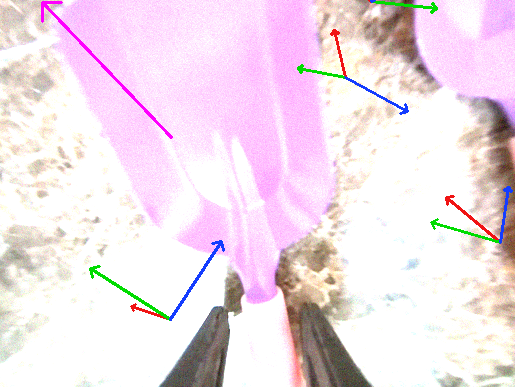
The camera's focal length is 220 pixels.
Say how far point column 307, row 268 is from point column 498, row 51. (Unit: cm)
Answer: Roughly 8.8 centimeters.
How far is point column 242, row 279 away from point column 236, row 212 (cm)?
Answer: 2.5 centimeters or so.
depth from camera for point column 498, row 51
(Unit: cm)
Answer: That's 5.9 centimeters.
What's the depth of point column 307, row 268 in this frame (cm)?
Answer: Estimated at 9.2 centimeters.
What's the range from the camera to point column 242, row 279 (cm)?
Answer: Roughly 8.8 centimeters.
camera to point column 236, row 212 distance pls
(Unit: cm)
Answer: It's roughly 8.6 centimeters from the lens.
